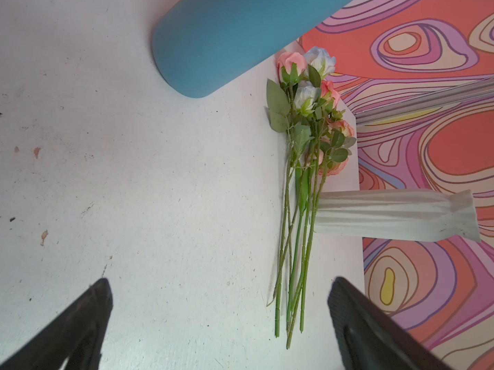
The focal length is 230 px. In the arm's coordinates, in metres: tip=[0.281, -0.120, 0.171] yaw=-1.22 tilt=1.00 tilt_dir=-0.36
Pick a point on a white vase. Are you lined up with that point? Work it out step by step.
White vase: at (424, 215)
Where the gripper would land, going straight down: (92, 251)
Gap right in the image ≈ 0.400 m
Gap up in the image ≈ 0.029 m
Image right, in the arm's axes = (cos(yaw), sin(yaw)) = (cos(-1.22), sin(-1.22)) = (0.344, -0.939)
Image up, in the arm's axes = (-sin(yaw), cos(yaw)) = (0.939, 0.344)
Move = gap right * image right + gap up * image up = 0.400 * (0.344, -0.939) + 0.029 * (0.939, 0.344) = (0.165, -0.366) m
Goal = tip + move = (0.281, -0.120) + (0.165, -0.366) = (0.446, -0.486) m
Length of the move = sqrt(0.165^2 + (-0.366)^2) = 0.401 m
Lined up (within 0.02 m)? 0.401 >= 0.02, so no
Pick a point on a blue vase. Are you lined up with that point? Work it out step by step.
Blue vase: at (258, 1)
Where the gripper would land, going straight down: (92, 251)
Gap right in the image ≈ 0.056 m
Gap up in the image ≈ 0.182 m
Image right, in the arm's axes = (cos(yaw), sin(yaw)) = (cos(-1.22), sin(-1.22)) = (0.344, -0.939)
Image up, in the arm's axes = (-sin(yaw), cos(yaw)) = (0.939, 0.344)
Move = gap right * image right + gap up * image up = 0.056 * (0.344, -0.939) + 0.182 * (0.939, 0.344) = (0.190, 0.010) m
Goal = tip + move = (0.281, -0.120) + (0.190, 0.010) = (0.471, -0.110) m
Length of the move = sqrt(0.190^2 + 0.010^2) = 0.190 m
Lined up (within 0.02 m)? 0.190 >= 0.02, so no
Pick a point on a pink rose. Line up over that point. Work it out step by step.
Pink rose: at (288, 57)
Where the gripper would land, going straight down: (92, 251)
Gap right in the image ≈ 0.303 m
Gap up in the image ≈ 0.311 m
Image right, in the arm's axes = (cos(yaw), sin(yaw)) = (cos(-1.22), sin(-1.22)) = (0.344, -0.939)
Image up, in the arm's axes = (-sin(yaw), cos(yaw)) = (0.939, 0.344)
Move = gap right * image right + gap up * image up = 0.303 * (0.344, -0.939) + 0.311 * (0.939, 0.344) = (0.396, -0.178) m
Goal = tip + move = (0.281, -0.120) + (0.396, -0.178) = (0.677, -0.298) m
Length of the move = sqrt(0.396^2 + (-0.178)^2) = 0.434 m
Lined up before the move (within 0.02 m)? 0.434 >= 0.02, so no
